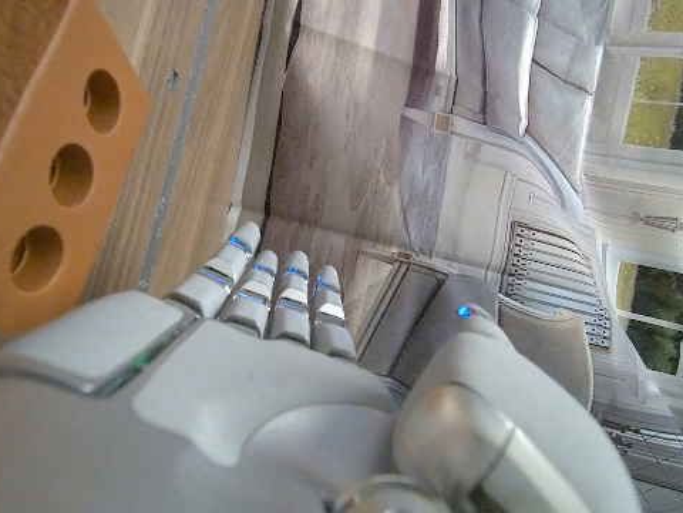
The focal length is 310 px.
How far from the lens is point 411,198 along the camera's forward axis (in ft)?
1.427

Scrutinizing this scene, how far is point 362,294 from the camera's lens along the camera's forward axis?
443 millimetres

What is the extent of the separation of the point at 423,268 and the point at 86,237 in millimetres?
380

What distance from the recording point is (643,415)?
1.557 ft

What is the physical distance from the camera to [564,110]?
58.1 cm

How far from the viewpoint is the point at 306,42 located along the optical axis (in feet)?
1.409

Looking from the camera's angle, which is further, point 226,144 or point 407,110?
point 407,110

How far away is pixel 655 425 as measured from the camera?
479 mm

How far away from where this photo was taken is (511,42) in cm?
54.6

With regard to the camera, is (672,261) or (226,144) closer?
(226,144)

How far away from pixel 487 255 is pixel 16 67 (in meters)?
0.465

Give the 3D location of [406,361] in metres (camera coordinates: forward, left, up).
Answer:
(0.466, -0.096, -0.144)

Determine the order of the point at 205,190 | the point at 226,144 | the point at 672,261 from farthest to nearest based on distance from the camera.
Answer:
the point at 672,261, the point at 226,144, the point at 205,190

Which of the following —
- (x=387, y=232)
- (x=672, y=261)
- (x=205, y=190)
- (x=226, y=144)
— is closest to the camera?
(x=205, y=190)

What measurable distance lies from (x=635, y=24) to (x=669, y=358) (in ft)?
1.846

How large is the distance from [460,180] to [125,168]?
1.340ft

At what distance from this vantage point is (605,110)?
0.595 metres

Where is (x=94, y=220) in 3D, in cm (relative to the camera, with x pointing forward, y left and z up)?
(12.3, 9.7, 1.3)

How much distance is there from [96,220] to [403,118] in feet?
1.315

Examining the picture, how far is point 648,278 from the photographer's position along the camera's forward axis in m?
0.569

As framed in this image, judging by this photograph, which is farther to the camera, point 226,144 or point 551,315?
point 551,315

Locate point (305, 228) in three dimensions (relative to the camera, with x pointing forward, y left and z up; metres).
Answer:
(0.448, 0.052, 0.036)

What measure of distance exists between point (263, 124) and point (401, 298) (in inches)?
11.64
